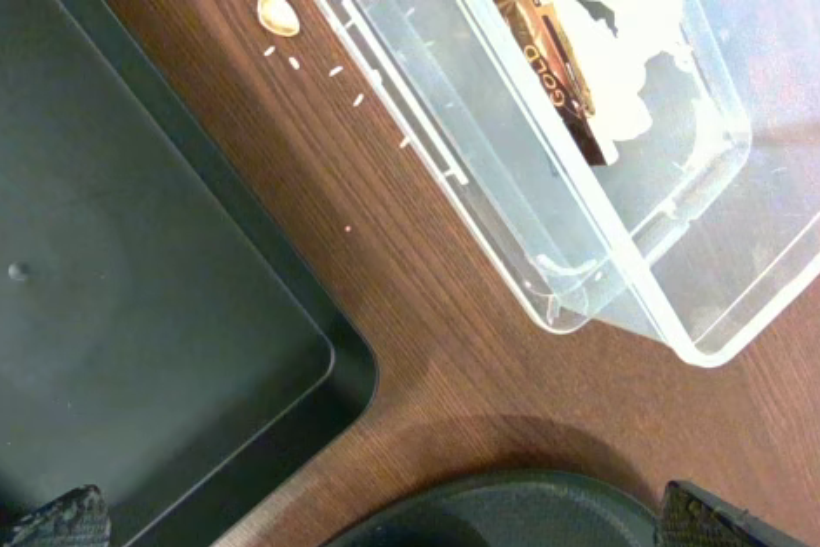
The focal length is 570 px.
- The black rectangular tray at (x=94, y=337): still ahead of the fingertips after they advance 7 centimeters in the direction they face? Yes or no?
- yes
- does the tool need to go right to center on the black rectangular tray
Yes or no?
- no
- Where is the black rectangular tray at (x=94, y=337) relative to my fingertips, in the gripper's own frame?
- 12.9 centimeters left, 4.6 centimeters down, 14.7 centimeters forward
